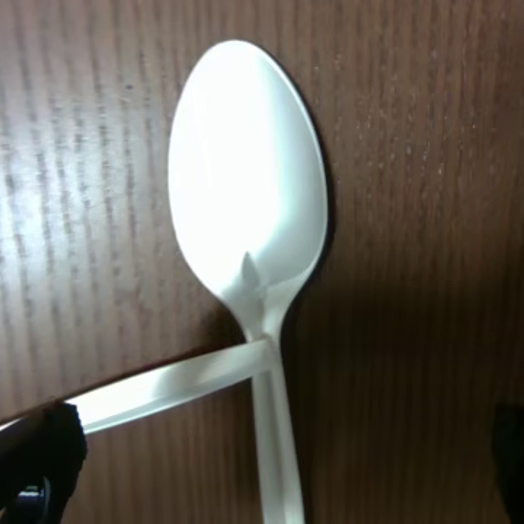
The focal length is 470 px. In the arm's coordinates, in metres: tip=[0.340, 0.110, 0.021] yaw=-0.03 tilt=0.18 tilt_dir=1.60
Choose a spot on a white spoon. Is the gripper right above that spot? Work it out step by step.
White spoon: pixel (246, 187)
Spot straight below the gripper: (279, 355)
Offset right in the picture ≈ -0.008 m
Offset up in the picture ≈ 0.045 m
Picture right, in the arm's axes = (cos(yaw), sin(yaw)) = (cos(-0.03), sin(-0.03)) = (1.000, -0.030)
Picture up, in the arm's axes = (-sin(yaw), cos(yaw)) = (0.030, 1.000)
Move = offset right · picture right + offset up · picture up = -0.008 · (1.000, -0.030) + 0.045 · (0.030, 1.000) = (-0.007, 0.045) m
Goal = tip + move = (0.340, 0.110) + (-0.007, 0.045) = (0.333, 0.155) m
Distance to move = √((-0.007)² + 0.045²) = 0.046 m
Lined up (within 0.02 m)? 0.046 ≥ 0.02, so no
